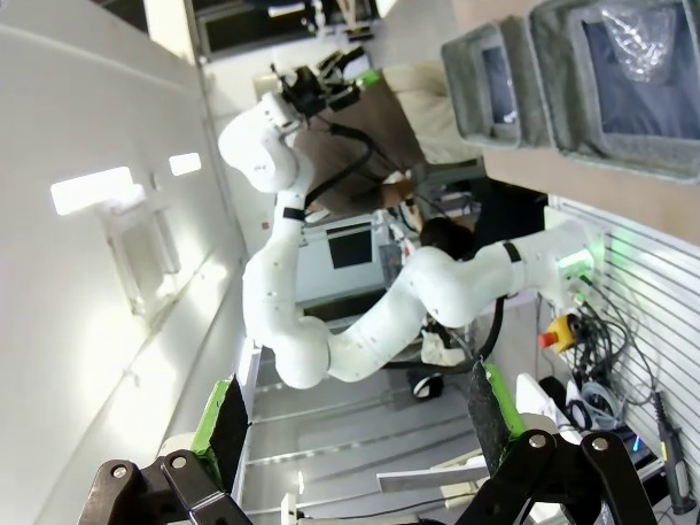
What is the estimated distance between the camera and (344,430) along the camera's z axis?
161.56 inches

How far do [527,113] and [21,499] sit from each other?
2.107 m

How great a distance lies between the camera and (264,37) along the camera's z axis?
5.566 metres

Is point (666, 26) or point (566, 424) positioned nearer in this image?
point (666, 26)

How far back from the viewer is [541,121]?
604mm

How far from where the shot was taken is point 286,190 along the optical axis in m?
0.821

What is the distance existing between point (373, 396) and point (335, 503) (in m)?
1.455

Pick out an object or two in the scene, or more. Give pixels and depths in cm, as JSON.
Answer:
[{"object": "basket", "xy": [552, 101], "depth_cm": 50.9}]

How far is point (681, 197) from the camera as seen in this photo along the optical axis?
38.7cm

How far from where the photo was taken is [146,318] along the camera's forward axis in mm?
2753

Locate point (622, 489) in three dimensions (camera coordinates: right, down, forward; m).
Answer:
(0.062, 0.051, 0.070)

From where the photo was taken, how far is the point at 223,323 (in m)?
4.423

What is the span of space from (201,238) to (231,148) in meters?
3.923

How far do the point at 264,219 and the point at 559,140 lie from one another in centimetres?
577.8

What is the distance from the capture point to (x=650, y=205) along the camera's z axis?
0.449m

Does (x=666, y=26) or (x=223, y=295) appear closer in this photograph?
(x=666, y=26)

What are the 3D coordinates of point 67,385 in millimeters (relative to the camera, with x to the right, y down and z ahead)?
(-1423, 609, 1709)

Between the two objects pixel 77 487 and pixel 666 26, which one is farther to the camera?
pixel 77 487
